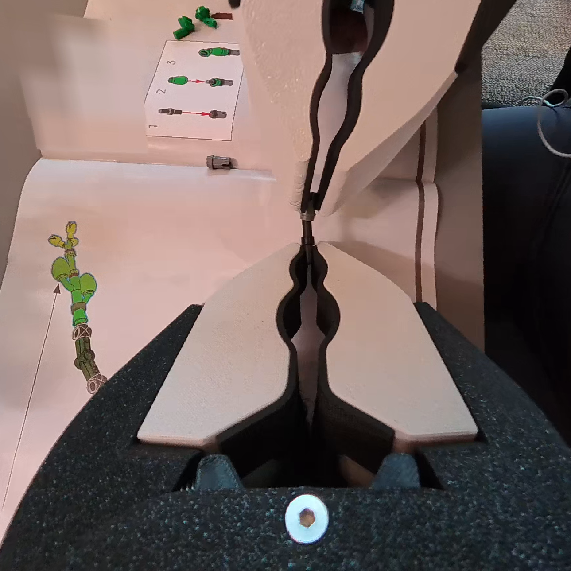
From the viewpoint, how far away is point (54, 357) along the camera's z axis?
14.8cm

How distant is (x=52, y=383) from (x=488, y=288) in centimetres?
29.0

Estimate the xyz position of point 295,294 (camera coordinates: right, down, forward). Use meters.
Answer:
(0.003, 0.002, 0.101)

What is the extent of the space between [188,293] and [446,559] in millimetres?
123

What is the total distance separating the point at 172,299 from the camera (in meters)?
0.15

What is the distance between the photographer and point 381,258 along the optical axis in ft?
0.47

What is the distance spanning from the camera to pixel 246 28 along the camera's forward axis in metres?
0.09

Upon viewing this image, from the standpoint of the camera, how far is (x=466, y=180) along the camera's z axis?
0.488 feet

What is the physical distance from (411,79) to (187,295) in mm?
110

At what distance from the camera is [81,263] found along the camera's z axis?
0.15 m

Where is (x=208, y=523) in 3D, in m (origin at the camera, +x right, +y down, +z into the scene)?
(-0.010, 0.033, 0.052)

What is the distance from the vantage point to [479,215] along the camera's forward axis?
145 mm

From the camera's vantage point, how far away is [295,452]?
132mm

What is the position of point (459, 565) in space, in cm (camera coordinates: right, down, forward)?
(2.2, 3.5, 4.5)

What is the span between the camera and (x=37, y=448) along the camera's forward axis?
5.55 inches
